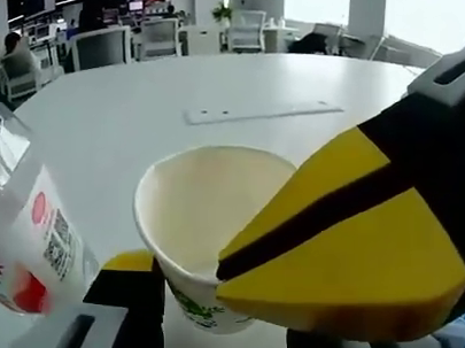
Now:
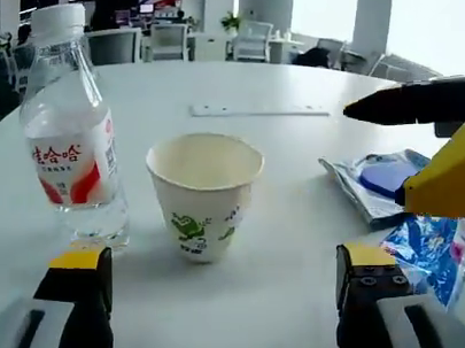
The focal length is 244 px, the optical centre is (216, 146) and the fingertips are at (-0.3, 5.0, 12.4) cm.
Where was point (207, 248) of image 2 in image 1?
[217, 327]
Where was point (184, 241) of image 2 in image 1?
[191, 314]
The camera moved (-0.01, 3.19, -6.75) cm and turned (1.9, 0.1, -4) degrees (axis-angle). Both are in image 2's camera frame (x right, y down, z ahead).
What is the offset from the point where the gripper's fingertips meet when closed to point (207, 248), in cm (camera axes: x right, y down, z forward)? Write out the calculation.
Match in image 1: (217, 327)
Lens distortion: too large to triangulate
Depth by eye ≈ 16.1 cm
Right of the camera ≈ -0.7 cm
Down from the camera ≈ 7.2 cm
Offset = (right, down, depth) - fingertips = (-0.7, 7.2, 16.1) - (-0.3, 5.0, 12.4) = (-0.4, 2.2, 3.7) cm
Between the fingers? no
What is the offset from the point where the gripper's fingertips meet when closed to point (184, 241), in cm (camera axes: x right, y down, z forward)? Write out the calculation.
Match in image 1: (191, 314)
Lens distortion: too large to triangulate
Depth by eye ≈ 16.0 cm
Right of the camera ≈ -2.3 cm
Down from the camera ≈ 6.6 cm
Offset = (right, down, depth) - fingertips = (-2.3, 6.6, 16.0) - (-0.3, 5.0, 12.4) = (-2.0, 1.6, 3.6) cm
Between the fingers? no
